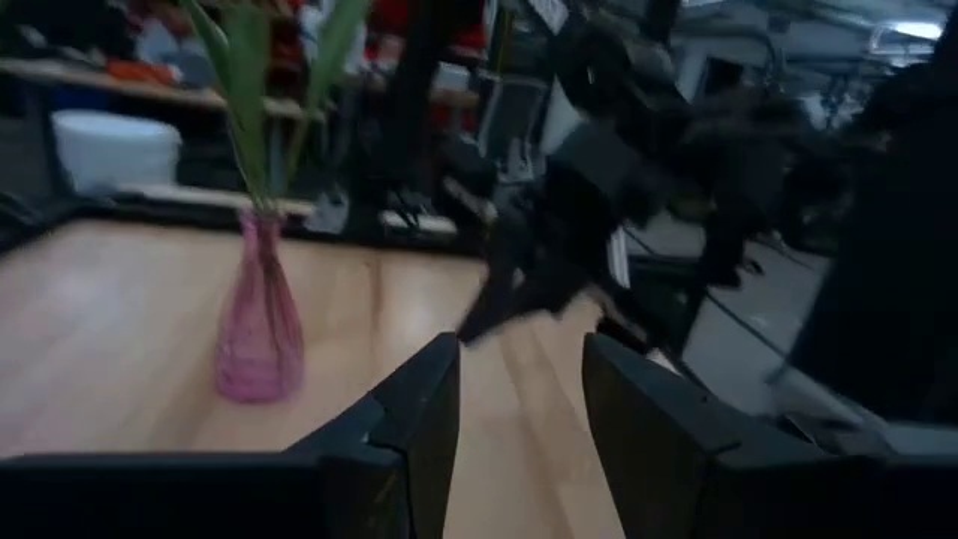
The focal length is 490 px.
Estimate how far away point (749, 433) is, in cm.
6.3
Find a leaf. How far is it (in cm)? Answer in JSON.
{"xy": [337, 32], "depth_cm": 30.3}
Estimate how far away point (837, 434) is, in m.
2.002
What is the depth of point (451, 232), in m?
0.768
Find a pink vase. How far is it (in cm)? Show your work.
Position in the image: (261, 331)
Endpoints: (259, 214), (259, 402)
Size in the image = 402 - 214 = 188 px
Physical size ≈ 14.7 cm
Depth = focal length * physical size / size in the image = 490 * 14.7 / 188 = 38.3 cm
